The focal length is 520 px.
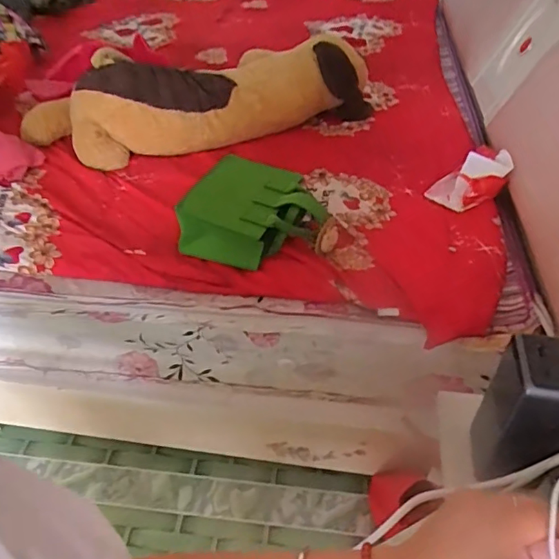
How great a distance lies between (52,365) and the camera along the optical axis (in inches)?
42.86

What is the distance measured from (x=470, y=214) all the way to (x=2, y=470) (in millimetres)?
984

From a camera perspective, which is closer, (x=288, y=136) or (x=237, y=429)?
(x=237, y=429)

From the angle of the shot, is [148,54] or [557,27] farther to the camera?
[148,54]

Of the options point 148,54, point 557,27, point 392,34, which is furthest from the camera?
point 392,34

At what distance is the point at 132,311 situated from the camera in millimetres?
936

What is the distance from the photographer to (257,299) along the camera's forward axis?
926mm

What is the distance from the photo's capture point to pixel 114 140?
4.117 ft

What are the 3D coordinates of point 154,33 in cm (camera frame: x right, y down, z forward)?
(-49.7, -97.6, 204.7)

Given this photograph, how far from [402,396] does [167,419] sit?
1.621 ft

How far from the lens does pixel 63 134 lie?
1329 mm

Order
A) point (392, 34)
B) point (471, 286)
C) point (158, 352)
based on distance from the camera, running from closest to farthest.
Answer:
point (471, 286) < point (158, 352) < point (392, 34)

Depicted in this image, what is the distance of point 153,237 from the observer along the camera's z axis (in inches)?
41.10

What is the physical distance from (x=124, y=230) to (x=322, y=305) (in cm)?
45.0

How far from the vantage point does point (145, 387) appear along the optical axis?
106.4 cm

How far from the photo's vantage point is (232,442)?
1.11 meters

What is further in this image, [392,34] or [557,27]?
[392,34]

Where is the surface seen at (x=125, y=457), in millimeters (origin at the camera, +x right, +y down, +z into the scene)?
(-369, 429, 1241)

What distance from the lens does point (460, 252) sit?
96.2 centimetres

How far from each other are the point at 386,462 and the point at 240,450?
0.31m

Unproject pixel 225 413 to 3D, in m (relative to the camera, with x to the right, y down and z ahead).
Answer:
(-0.110, 0.273, 1.048)

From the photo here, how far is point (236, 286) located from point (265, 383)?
0.722ft

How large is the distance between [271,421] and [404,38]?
5.097 feet
